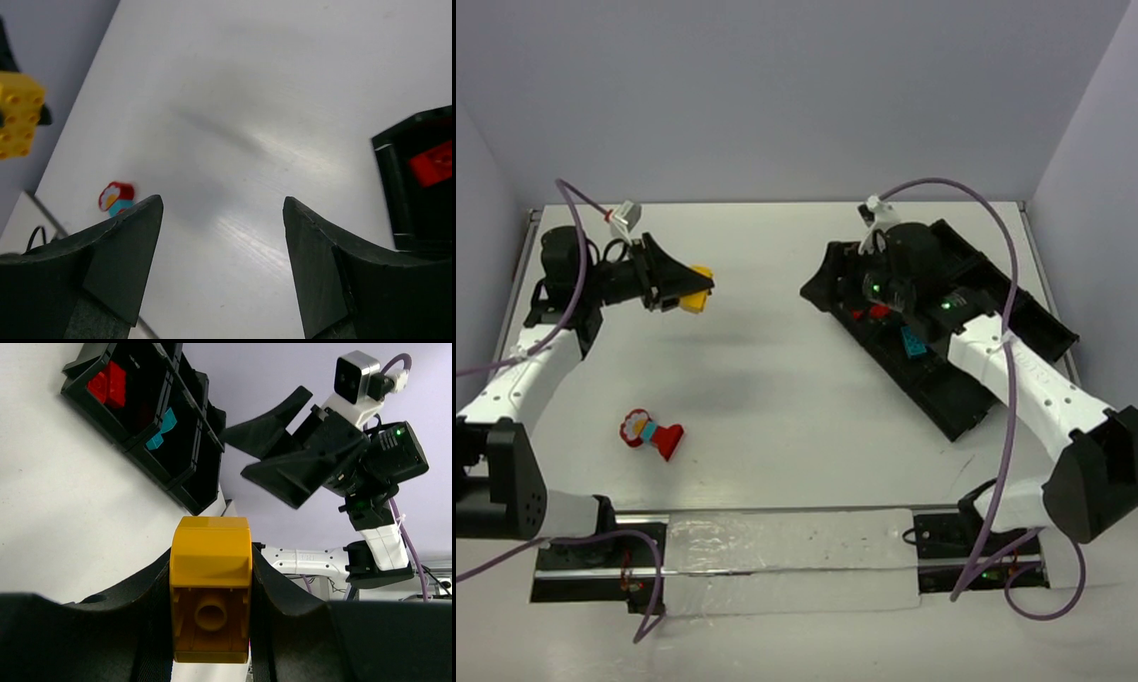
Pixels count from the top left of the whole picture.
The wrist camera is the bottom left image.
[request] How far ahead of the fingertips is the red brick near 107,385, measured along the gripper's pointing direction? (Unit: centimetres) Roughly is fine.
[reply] Roughly 34cm ahead of the tips.
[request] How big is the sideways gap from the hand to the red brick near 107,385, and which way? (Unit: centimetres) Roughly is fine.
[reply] Roughly 18cm left for the red brick near 107,385.
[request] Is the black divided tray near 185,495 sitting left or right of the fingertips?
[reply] Left, as far as I can tell.
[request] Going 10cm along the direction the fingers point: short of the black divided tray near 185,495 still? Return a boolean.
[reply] True
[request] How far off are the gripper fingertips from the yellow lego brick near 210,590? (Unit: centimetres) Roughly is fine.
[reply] Something like 4cm.
